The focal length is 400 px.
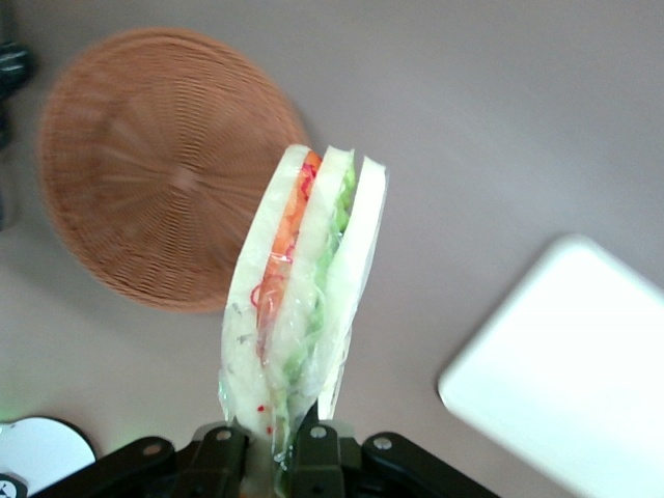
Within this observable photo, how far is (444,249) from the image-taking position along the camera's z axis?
1.559 feet

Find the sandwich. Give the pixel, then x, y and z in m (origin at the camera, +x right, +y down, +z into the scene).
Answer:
(307, 300), at (-0.010, 0.016, 0.143)

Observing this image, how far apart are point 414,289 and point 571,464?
1.077 feet

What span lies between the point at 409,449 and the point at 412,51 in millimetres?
417

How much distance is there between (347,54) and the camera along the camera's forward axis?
42.7 cm

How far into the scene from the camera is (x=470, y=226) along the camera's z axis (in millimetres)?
466

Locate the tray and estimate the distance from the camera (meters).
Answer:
(571, 380), 0.505 meters

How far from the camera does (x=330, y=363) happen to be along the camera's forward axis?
0.466 ft

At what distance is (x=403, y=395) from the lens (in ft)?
1.739

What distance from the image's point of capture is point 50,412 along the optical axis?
1.882 feet

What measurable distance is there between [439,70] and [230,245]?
0.302 metres

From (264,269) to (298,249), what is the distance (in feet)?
0.049

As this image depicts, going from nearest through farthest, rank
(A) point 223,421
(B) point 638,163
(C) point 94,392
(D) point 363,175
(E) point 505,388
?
1. (A) point 223,421
2. (D) point 363,175
3. (B) point 638,163
4. (E) point 505,388
5. (C) point 94,392

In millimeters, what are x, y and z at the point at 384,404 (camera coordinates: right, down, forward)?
(66, 200, 535)

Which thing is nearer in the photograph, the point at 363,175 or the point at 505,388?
the point at 363,175

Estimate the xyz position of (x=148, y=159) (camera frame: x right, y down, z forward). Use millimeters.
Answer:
(-212, -108, 456)

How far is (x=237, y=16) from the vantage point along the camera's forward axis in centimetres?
42.4

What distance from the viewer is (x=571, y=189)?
0.447 meters

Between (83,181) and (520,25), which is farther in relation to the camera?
(83,181)
